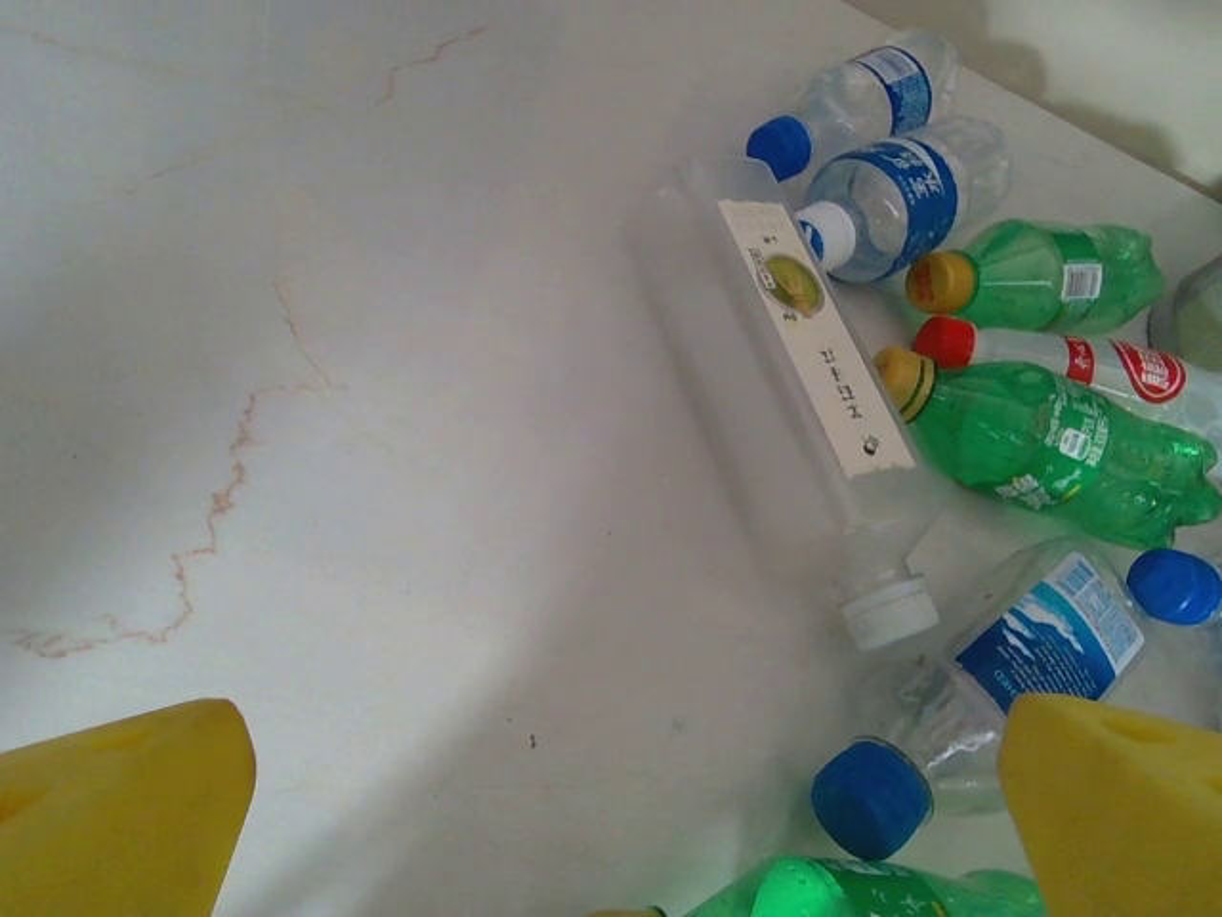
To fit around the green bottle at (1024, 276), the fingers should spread 5.4 centimeters.
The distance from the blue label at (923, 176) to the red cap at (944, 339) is 7.6 centimeters.
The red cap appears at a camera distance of 36.0 centimeters.
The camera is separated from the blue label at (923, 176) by 34.9 centimeters.
